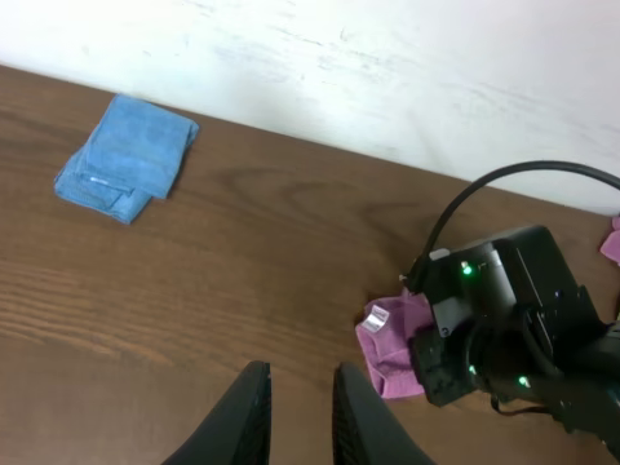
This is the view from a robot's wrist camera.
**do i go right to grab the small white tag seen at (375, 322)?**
Yes.

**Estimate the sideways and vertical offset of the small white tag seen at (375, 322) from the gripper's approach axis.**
Right: 8.9 cm; down: 23.7 cm.

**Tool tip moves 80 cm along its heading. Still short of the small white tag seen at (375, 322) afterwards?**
No.

